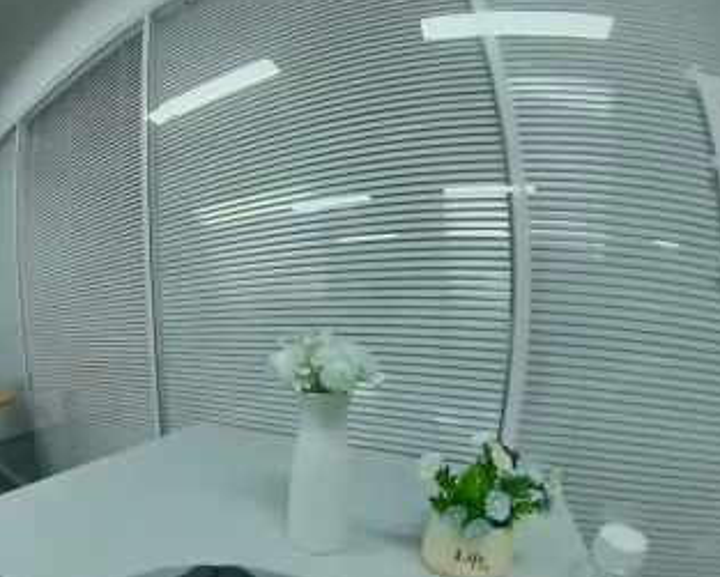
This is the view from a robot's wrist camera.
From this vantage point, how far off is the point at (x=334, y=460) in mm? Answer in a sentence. From the lens, the point at (x=334, y=460) is about 435 millimeters away.
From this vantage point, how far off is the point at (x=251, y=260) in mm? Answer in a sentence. From the lens, the point at (x=251, y=260) is about 1038 millimeters away.
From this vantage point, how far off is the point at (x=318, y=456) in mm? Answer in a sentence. From the lens, the point at (x=318, y=456) is about 432 millimeters away.
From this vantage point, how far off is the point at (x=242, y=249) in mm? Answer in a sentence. From the lens, the point at (x=242, y=249) is about 1047 millimeters away.
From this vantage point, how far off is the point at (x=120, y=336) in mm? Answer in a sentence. From the lens, the point at (x=120, y=336) is about 1136 millimeters away.
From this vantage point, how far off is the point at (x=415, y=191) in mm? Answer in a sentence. From the lens, the point at (x=415, y=191) is about 953 millimeters away.
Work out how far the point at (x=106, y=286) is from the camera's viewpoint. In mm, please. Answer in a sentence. Seen from the camera, the point at (x=106, y=286) lies at a depth of 1172 millimeters.
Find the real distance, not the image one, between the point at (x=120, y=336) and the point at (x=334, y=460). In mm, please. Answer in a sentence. The distance from the point at (x=120, y=336) to the point at (x=334, y=460) is 1141 millimeters.
